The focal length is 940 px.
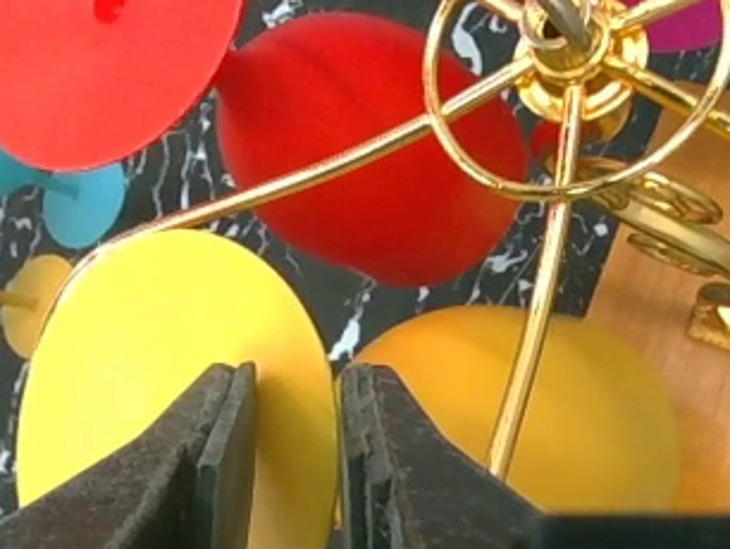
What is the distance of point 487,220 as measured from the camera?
30.3cm

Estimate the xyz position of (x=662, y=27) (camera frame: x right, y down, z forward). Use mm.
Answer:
(94, -78, 298)

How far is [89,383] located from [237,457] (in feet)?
0.177

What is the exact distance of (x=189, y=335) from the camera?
0.514 ft

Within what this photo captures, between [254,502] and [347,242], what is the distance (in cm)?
14.8

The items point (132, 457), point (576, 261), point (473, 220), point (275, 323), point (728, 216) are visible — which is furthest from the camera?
point (576, 261)

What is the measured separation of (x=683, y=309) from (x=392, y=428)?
36.1cm

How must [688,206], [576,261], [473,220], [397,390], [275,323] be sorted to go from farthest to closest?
1. [576,261]
2. [473,220]
3. [688,206]
4. [275,323]
5. [397,390]

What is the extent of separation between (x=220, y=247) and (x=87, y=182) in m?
0.528

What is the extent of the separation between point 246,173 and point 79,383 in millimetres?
108

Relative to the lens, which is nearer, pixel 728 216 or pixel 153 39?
pixel 153 39

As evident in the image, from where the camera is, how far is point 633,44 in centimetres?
16.8

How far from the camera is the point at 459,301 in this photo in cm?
51.1

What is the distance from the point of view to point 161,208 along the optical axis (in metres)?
0.622

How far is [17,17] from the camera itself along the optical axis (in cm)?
20.2

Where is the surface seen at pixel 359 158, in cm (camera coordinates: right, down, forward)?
(-0.1, -2.2, 18.2)

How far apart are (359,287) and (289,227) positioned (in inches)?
10.17

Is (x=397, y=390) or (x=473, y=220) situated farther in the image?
(x=473, y=220)

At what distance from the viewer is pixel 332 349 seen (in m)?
0.542

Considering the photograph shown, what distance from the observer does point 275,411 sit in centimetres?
14.8

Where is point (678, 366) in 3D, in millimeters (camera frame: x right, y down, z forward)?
(145, 42, 436)

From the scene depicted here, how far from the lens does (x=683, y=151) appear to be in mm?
454

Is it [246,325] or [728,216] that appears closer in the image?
[246,325]
